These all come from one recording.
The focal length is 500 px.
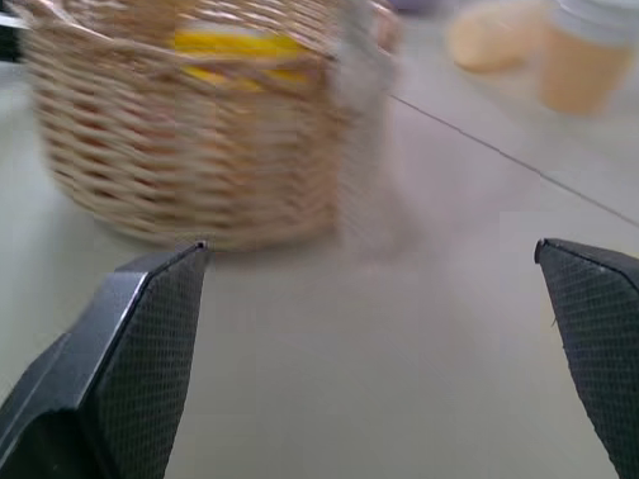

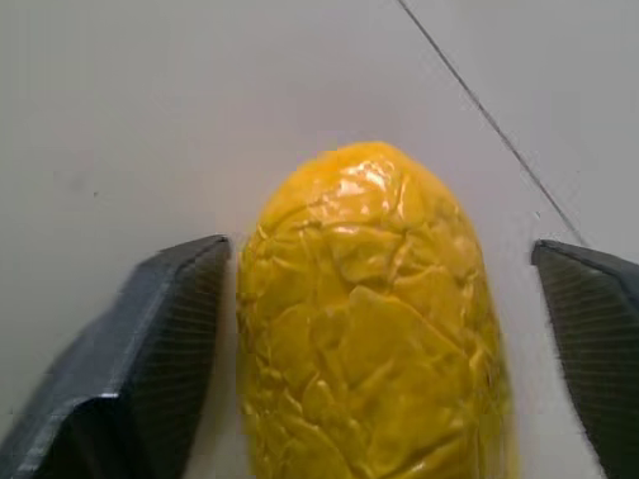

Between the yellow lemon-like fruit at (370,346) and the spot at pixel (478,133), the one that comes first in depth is the yellow lemon-like fruit at (370,346).
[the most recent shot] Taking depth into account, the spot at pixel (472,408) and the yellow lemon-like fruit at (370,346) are 0.018 m apart.
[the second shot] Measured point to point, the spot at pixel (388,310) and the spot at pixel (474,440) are 0.022 m apart.
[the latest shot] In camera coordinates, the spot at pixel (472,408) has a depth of 0.072 m.
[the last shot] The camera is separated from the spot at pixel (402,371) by 0.070 m.
